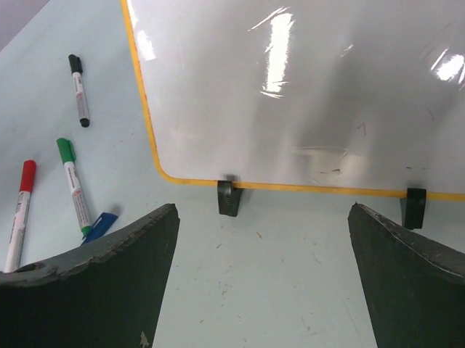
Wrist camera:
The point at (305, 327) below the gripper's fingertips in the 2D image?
Yes.
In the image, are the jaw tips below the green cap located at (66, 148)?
Yes.
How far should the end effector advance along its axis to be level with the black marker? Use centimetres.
32.2 centimeters ahead.
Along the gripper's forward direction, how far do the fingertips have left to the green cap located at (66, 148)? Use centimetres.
17.3 centimeters.
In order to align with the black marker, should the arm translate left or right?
Should be left.
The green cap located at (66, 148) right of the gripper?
no
